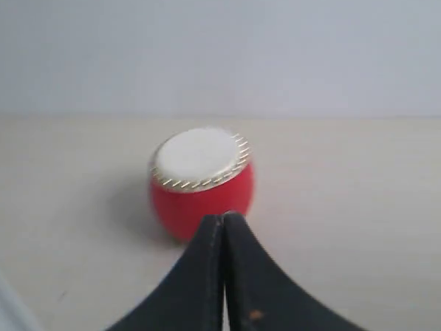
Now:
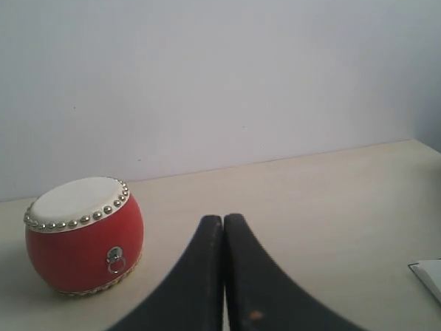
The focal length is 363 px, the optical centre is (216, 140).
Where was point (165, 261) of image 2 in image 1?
[272, 223]
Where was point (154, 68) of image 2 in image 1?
[281, 5]
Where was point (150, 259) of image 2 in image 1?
[257, 218]
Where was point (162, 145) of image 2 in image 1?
[275, 88]
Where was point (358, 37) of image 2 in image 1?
out of view
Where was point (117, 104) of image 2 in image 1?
[235, 42]
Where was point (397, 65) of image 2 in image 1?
out of view
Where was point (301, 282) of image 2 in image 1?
[419, 286]
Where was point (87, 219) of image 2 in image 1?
[207, 183]
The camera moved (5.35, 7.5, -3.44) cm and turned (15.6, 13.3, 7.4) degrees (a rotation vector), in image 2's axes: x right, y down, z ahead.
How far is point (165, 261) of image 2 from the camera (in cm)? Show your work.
Same point in image 1: (272, 223)
Lens distortion: small
Corrected for the turn = (272, 223) rotated by (-15.6, -13.3, -7.4) degrees = (206, 332)
Disparity in y = 332 − 261 = 71 px
Pixels from centre = 332 − 140 = 192 px
Depth = (focal length × move down − pixels from centre × move ahead) ÷ disparity = (363 × 7.5 − 192 × (-3.44)) ÷ 71 = (2722.5 − (-660.48)) ÷ 71 = 3382.98 ÷ 71 = 47.6 cm
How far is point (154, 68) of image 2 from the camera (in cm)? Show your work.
Same point in image 1: (281, 5)
Lens distortion: small
Corrected for the turn = (281, 5) rotated by (-15.6, -13.3, -7.4) degrees = (184, 109)
Disparity in y = 109 − 68 = 41 px
Pixels from centre = 109 − 140 = -31 px
Depth = (focal length × move down − pixels from centre × move ahead) ÷ disparity = (363 × 7.5 − (-31) × (-3.44)) ÷ 41 = (2722.5 − 106.64) ÷ 41 = 2615.86 ÷ 41 = 63.8 cm
